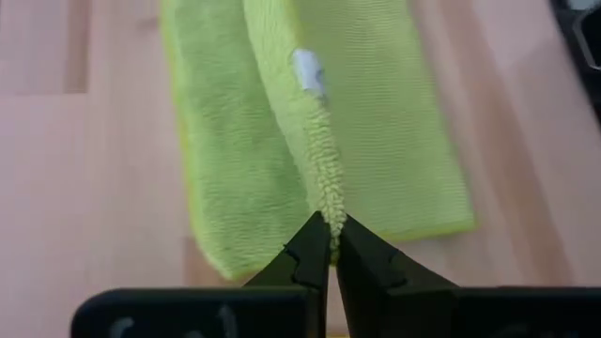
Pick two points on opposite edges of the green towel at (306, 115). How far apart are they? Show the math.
Real span ≈ 14.9 cm
Edges: (181, 142), (432, 90)
Apparent span = √((432 − 181)² + (142 − 90)²) = 256 px
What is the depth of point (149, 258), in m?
0.138
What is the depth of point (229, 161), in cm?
14.6
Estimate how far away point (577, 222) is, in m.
0.183
